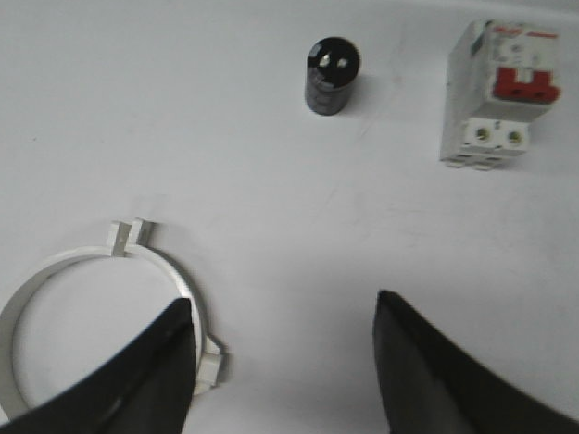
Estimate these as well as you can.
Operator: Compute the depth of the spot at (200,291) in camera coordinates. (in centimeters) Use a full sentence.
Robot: The depth of the spot at (200,291) is 28.0 cm.
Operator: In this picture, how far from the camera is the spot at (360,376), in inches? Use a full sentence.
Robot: The spot at (360,376) lies at roughly 10.8 in from the camera.
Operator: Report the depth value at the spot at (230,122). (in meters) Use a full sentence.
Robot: From where the picture was taken, the spot at (230,122) is about 0.297 m away.
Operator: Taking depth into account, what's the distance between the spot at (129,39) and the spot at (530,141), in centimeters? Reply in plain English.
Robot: Straight-line distance, the spot at (129,39) to the spot at (530,141): 27.2 cm.
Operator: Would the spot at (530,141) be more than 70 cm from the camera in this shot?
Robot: no
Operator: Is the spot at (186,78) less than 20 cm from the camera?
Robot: no
